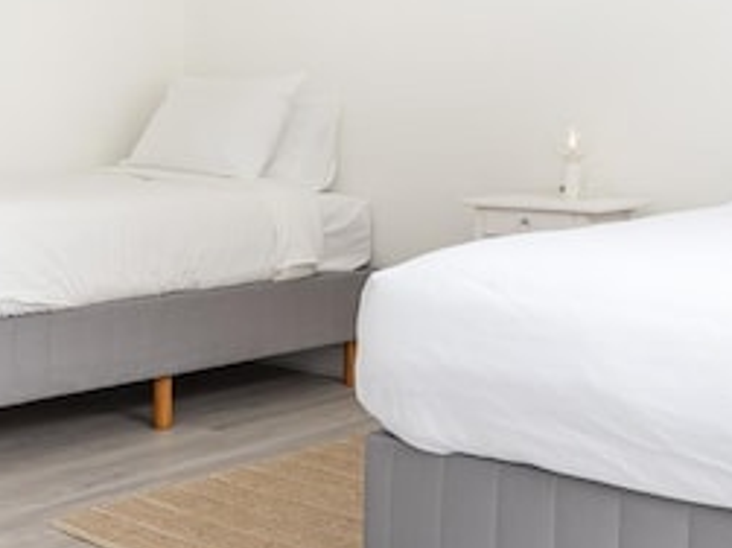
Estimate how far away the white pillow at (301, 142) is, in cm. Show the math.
Opposite edges: (308, 92), (309, 190)
True size ≈ 34.5 cm
Apparent size = sqrt((309 - 308)^2 + (190 - 92)^2) = 98 px
Focal length ≈ 1350 px
Distance from the camera = focal length * true size / apparent size = 1350 * 34.5 / 98 = 475.3 cm
